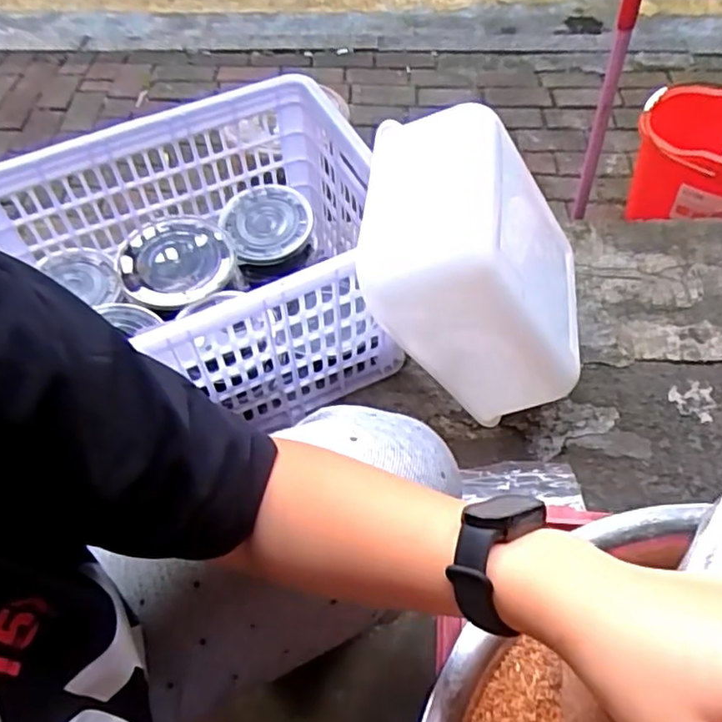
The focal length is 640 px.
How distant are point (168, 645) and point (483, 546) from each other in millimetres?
262

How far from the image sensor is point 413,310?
0.707 m

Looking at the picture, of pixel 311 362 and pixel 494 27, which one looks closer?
pixel 311 362

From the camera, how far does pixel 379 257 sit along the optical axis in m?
0.702

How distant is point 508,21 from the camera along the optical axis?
7.349 feet

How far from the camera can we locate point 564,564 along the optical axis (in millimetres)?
259

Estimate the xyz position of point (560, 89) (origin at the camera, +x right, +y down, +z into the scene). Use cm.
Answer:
(58.2, -79.1, 187.1)

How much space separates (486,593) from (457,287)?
0.436m

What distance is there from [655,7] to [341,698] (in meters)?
2.546

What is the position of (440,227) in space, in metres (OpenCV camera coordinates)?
(0.086, -0.144, 0.687)

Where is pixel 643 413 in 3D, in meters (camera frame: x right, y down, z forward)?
(0.401, 0.074, 0.908)

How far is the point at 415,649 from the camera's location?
0.732m

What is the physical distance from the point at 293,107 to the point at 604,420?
63.1 cm

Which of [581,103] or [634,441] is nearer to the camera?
[634,441]

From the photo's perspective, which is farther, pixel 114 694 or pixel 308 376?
pixel 308 376

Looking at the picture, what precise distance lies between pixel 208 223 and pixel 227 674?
2.259 feet

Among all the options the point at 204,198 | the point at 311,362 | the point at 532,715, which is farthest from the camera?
the point at 204,198

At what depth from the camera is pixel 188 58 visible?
88.47 inches

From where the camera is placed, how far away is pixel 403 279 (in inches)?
26.51

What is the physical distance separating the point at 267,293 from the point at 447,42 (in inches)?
71.05

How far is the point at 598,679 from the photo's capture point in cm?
22.7

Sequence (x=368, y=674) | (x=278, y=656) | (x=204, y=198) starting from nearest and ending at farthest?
(x=278, y=656) < (x=368, y=674) < (x=204, y=198)

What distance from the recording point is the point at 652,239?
1071mm
